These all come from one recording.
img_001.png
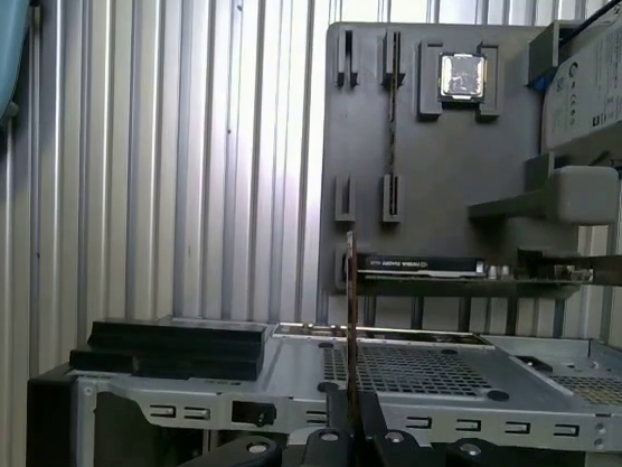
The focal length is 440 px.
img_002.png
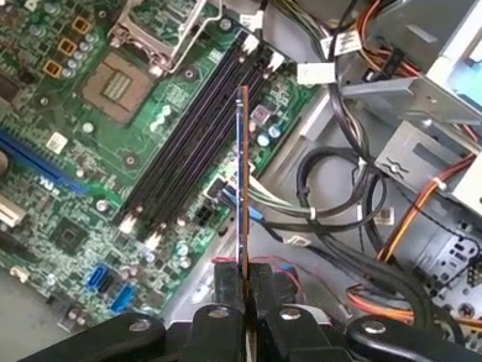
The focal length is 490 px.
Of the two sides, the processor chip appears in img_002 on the left.
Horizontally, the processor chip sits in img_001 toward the right.
